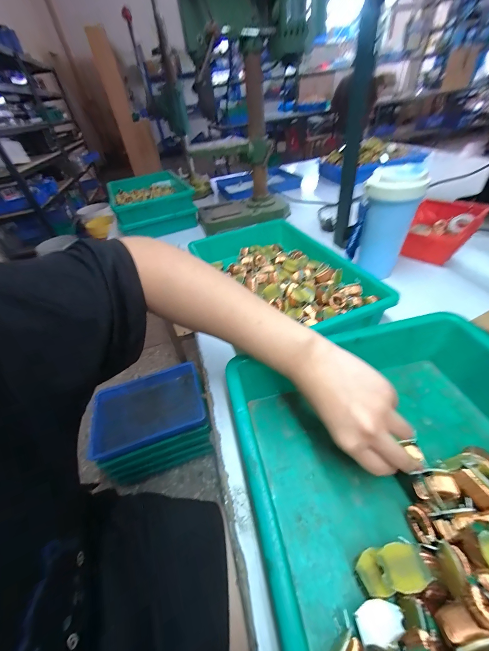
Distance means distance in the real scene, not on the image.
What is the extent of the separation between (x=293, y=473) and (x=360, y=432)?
4.06 inches

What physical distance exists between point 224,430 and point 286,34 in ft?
2.782

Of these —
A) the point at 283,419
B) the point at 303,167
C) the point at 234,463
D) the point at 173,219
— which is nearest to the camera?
the point at 234,463

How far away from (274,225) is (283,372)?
1.570ft

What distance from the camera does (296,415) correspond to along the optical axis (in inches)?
12.07

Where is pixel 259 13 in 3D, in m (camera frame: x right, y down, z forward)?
(0.035, -0.720, 0.584)

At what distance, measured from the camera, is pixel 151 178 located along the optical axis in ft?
3.306

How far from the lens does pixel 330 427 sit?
21.1 centimetres

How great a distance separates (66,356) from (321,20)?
0.965m

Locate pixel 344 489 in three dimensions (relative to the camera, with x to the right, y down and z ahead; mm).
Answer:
(98, 159, 246)

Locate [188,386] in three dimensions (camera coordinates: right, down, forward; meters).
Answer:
(-0.211, 0.230, 0.958)

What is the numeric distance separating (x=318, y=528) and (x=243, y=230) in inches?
22.15

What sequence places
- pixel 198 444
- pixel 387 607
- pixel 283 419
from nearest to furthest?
1. pixel 387 607
2. pixel 283 419
3. pixel 198 444

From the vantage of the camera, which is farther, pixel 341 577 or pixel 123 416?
pixel 123 416

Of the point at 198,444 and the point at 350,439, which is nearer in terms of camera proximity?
the point at 350,439

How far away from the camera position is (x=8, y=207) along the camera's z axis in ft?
6.582

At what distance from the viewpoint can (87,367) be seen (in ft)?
0.773

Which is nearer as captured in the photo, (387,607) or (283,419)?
(387,607)

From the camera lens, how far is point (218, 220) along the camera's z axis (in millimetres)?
763

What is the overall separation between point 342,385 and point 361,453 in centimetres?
5.5

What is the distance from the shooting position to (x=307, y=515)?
0.771 feet

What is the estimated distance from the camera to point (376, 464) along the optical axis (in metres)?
0.209

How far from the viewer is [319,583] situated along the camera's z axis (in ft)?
0.663
